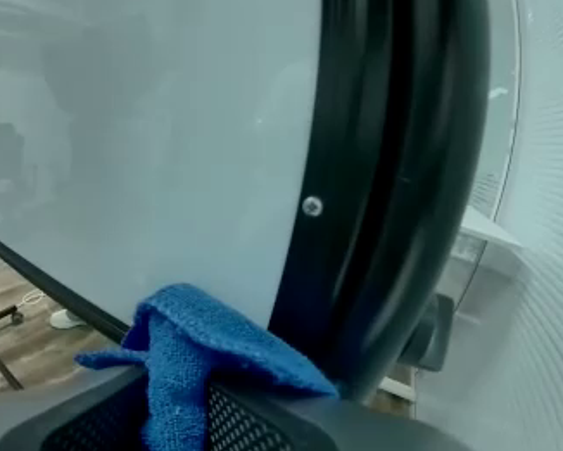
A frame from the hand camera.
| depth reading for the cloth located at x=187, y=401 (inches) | 3 |
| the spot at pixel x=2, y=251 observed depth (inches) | 6 |
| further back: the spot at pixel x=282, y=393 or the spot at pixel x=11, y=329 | spot at pixel x=11, y=329 |
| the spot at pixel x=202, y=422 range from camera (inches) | 3 |
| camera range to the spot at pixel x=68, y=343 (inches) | 32 |
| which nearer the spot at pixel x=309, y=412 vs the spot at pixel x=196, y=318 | spot at pixel x=309, y=412 |
